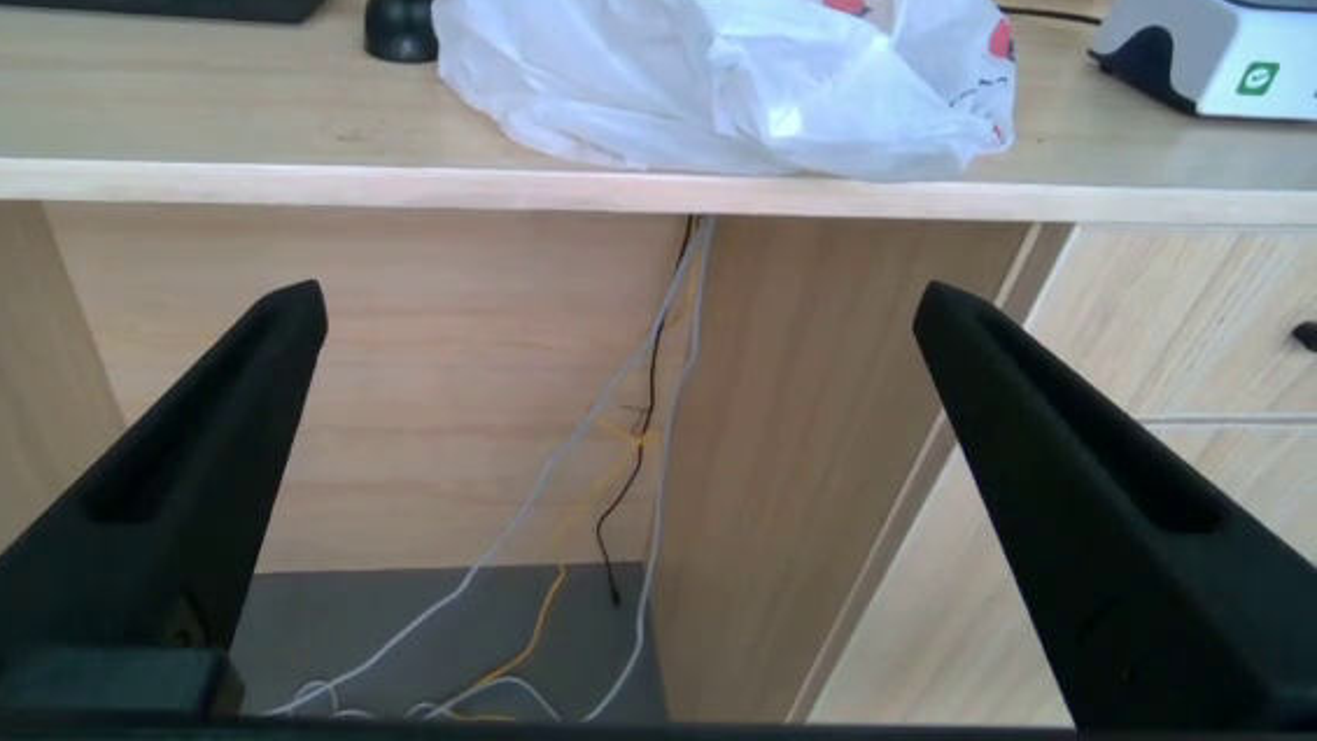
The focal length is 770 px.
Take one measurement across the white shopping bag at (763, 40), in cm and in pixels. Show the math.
Physical size ≈ 28.8 cm
Endpoints: (441, 40), (1010, 40)
Size in pixels = 1010 - 441 = 569 px
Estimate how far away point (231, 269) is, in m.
0.83
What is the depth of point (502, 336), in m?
0.90
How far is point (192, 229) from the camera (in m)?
0.80
